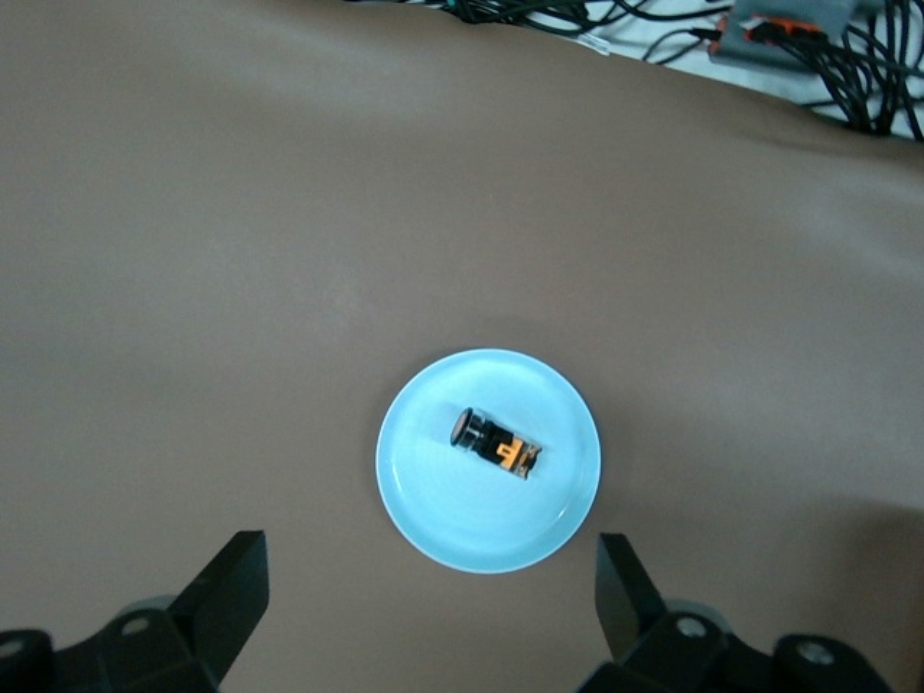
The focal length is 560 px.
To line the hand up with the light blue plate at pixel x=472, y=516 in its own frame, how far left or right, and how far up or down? It's 0.015 meters to the right and 0.105 meters down in the gripper's frame.
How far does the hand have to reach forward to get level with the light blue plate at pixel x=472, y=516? 0.306 meters ahead.
